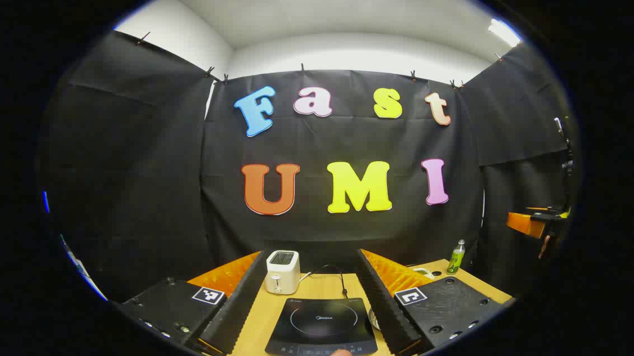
### Work out which of the spot at pixel (404,63) and the spot at pixel (414,239) is closer to the camera. Format: JSON
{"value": "spot at pixel (414,239)"}

### What's the distance from my viewpoint to the spot at pixel (235,216)? Answer in inches. Format: JSON
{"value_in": 33.1}

### For this image, is the spot at pixel (356,136) less than 60 inches away from the camera? Format: JSON
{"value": true}

### how far away is the spot at pixel (280,209) from the spot at pixel (356,136)
Answer in inches. Format: JSON
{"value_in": 23.6}

### Estimate depth: the spot at pixel (326,90). Answer in inches. Format: JSON
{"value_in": 38.6}

### I'm checking: the spot at pixel (199,119) further than 10 inches from the camera? Format: JSON
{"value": true}

### distance camera the spot at pixel (280,209)
Answer in inches. Format: JSON
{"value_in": 34.1}

